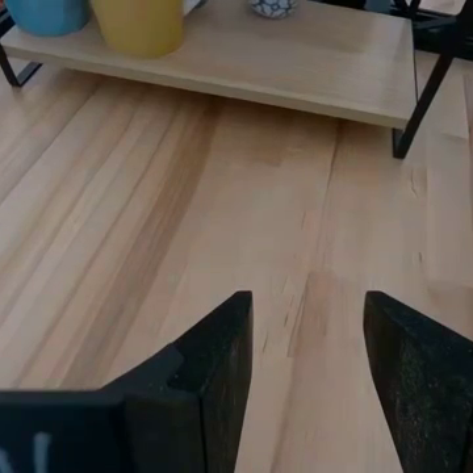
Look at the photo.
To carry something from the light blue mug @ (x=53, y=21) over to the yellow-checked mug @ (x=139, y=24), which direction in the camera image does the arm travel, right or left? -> right
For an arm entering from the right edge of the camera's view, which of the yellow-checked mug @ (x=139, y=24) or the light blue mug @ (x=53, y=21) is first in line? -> the yellow-checked mug
